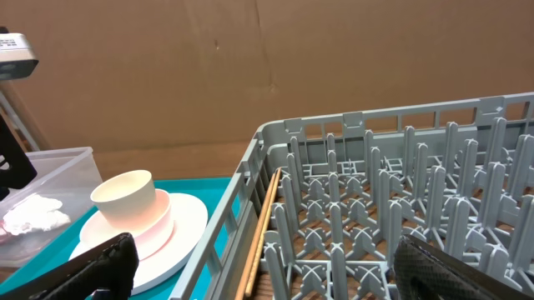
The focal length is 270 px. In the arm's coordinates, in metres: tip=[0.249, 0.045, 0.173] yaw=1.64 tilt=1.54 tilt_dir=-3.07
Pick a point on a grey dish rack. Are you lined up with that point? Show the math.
Grey dish rack: pixel (453, 169)
Where the gripper would land, going straight down: below the picture
Offset right in the picture ≈ 0.241 m
Offset up in the picture ≈ 0.263 m
Picture right, in the arm's axes = (cos(yaw), sin(yaw)) = (cos(1.64), sin(1.64)) = (-0.069, 0.998)
Picture up, in the arm's axes = (-sin(yaw), cos(yaw)) = (-0.998, -0.069)
Move = offset right × picture right + offset up × picture up = 0.241 × (-0.069, 0.998) + 0.263 × (-0.998, -0.069) = (-0.279, 0.222) m
Goal = tip + move = (0.249, 0.045) + (-0.279, 0.222) = (-0.030, 0.267) m
Distance to move = √((-0.279)² + 0.222²) = 0.357 m
Lined up (within 0.02 m)? 0.357 ≥ 0.02, so no
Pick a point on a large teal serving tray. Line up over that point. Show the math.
Large teal serving tray: pixel (206, 188)
Where the gripper would land, going straight down: below the picture
Offset right in the picture ≈ -0.144 m
Offset up in the picture ≈ 0.340 m
Picture right, in the arm's axes = (cos(yaw), sin(yaw)) = (cos(1.64), sin(1.64)) = (-0.069, 0.998)
Picture up, in the arm's axes = (-sin(yaw), cos(yaw)) = (-0.998, -0.069)
Move = offset right × picture right + offset up × picture up = -0.144 × (-0.069, 0.998) + 0.340 × (-0.998, -0.069) = (-0.329, -0.167) m
Goal = tip + move = (0.249, 0.045) + (-0.329, -0.167) = (-0.080, -0.122) m
Distance to move = √((-0.329)² + (-0.167)²) = 0.369 m
Lined up already (within 0.02 m)? 0.369 ≥ 0.02, so no
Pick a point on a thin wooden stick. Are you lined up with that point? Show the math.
Thin wooden stick: pixel (273, 186)
Where the gripper would land, going straight down: below the picture
Offset right in the picture ≈ -0.018 m
Offset up in the picture ≈ 0.285 m
Picture right, in the arm's axes = (cos(yaw), sin(yaw)) = (cos(1.64), sin(1.64)) = (-0.069, 0.998)
Picture up, in the arm's axes = (-sin(yaw), cos(yaw)) = (-0.998, -0.069)
Move = offset right × picture right + offset up × picture up = -0.018 × (-0.069, 0.998) + 0.285 × (-0.998, -0.069) = (-0.283, -0.038) m
Goal = tip + move = (0.249, 0.045) + (-0.283, -0.038) = (-0.034, 0.007) m
Distance to move = √((-0.283)² + (-0.038)²) = 0.286 m
Lined up (within 0.02 m)? 0.286 ≥ 0.02, so no
